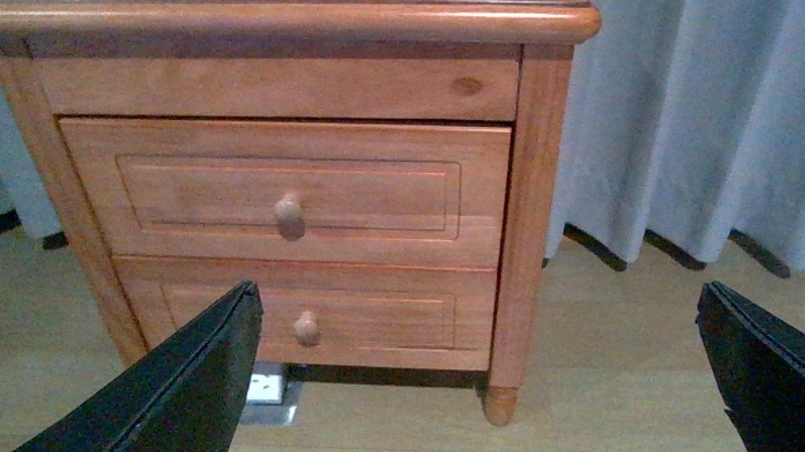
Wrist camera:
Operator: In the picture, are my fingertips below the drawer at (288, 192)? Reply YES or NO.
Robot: YES
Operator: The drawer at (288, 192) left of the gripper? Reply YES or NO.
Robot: YES
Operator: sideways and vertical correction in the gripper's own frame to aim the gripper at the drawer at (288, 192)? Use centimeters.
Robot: 13.4 cm to the left; 17.2 cm down
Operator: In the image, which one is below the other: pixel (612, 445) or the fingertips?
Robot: pixel (612, 445)
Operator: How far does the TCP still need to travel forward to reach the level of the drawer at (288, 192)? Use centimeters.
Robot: 32.4 cm
